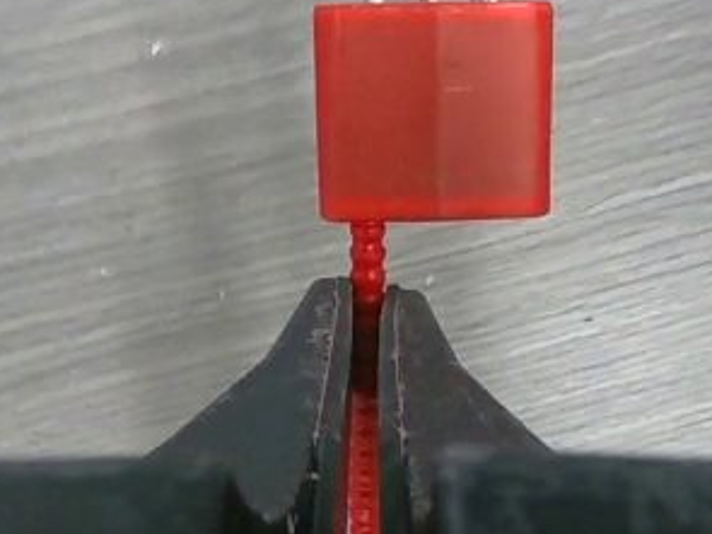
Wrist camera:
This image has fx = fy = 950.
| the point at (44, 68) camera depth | 23.5 centimeters. |
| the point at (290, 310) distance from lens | 23.1 centimeters. |
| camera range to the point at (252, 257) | 23.2 centimeters. |
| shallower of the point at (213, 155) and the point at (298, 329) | The point at (298, 329). |
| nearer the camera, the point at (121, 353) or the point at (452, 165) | The point at (452, 165). |
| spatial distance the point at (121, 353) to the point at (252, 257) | 3.9 centimeters. |
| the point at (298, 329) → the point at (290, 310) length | 10.9 centimeters. |
